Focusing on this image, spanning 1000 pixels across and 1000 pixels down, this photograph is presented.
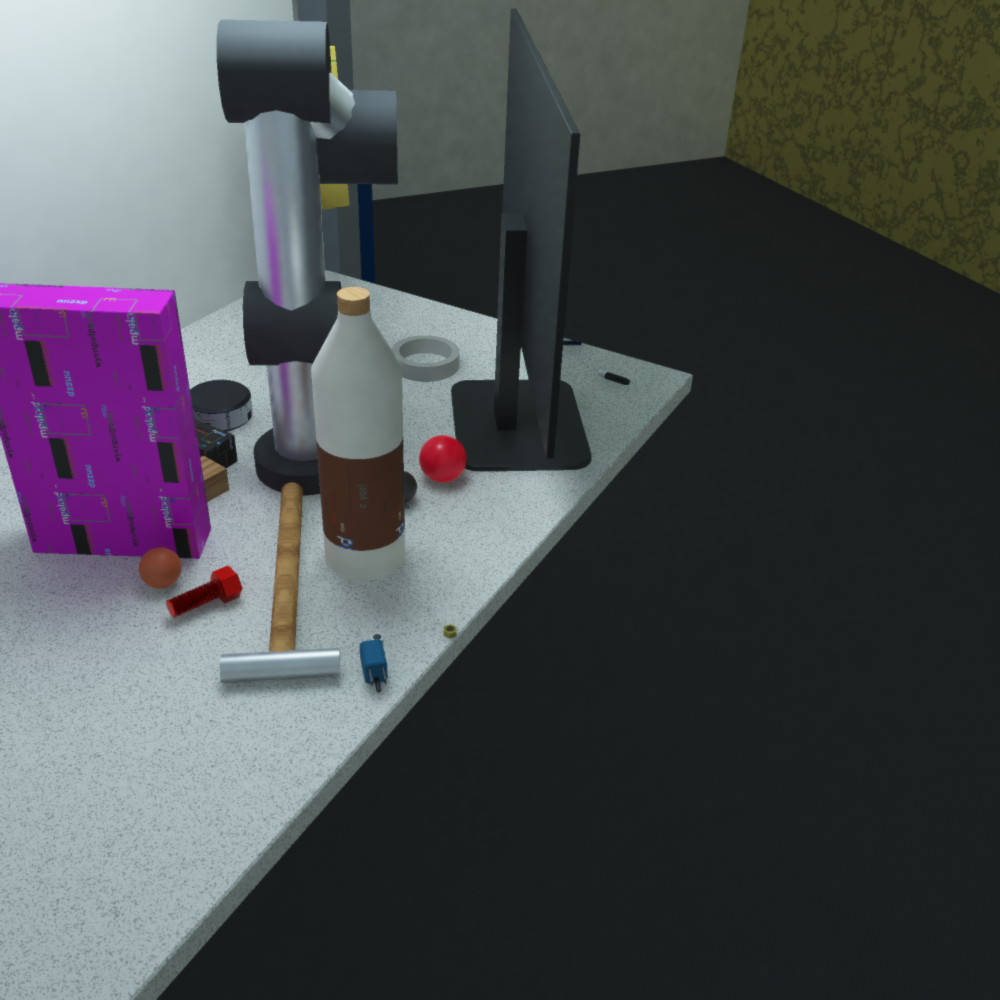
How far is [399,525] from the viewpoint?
1.11 metres

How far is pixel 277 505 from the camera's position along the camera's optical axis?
122.2cm

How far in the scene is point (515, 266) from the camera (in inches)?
48.36

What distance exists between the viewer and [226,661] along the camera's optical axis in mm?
975

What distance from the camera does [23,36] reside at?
1.20 meters

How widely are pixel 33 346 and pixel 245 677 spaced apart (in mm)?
372

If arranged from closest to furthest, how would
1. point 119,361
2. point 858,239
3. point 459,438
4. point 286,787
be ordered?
point 286,787 < point 119,361 < point 459,438 < point 858,239

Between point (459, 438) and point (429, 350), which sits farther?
point (429, 350)

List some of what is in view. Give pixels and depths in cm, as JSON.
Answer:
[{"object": "plug", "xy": [373, 663], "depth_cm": 98.0}, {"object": "bottle", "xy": [360, 443], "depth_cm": 101.8}]

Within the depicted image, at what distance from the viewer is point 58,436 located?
1.05 m

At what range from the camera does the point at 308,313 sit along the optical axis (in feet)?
3.71

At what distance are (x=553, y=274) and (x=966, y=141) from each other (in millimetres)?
3414

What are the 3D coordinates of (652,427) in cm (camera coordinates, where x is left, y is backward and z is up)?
(-20.9, -142.9, 9.9)

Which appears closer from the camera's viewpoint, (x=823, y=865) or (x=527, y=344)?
(x=527, y=344)

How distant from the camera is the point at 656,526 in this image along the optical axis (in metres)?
2.58

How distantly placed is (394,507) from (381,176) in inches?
13.82

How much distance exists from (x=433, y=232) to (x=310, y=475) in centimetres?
305.5

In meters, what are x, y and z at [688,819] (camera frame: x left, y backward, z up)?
(-0.337, -1.863, -0.571)
